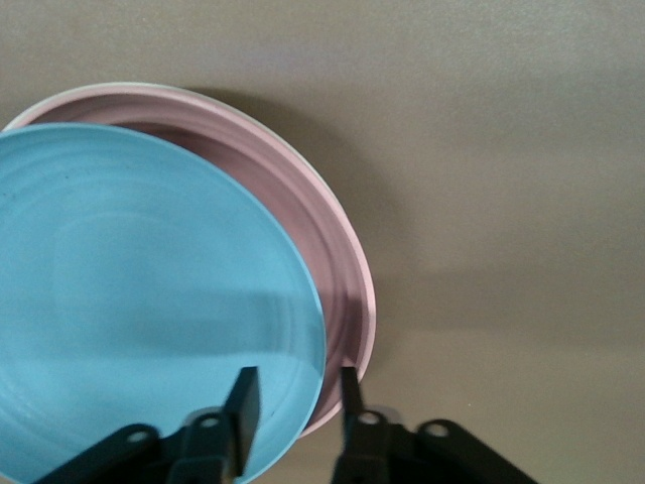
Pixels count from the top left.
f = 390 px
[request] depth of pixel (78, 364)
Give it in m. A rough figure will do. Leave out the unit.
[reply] 0.21
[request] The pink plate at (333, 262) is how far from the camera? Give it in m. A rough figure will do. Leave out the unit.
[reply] 0.18
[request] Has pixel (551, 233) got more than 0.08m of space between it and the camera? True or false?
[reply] True.
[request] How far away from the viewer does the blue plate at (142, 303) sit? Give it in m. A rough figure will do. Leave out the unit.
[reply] 0.20
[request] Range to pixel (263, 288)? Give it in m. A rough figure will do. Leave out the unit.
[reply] 0.18
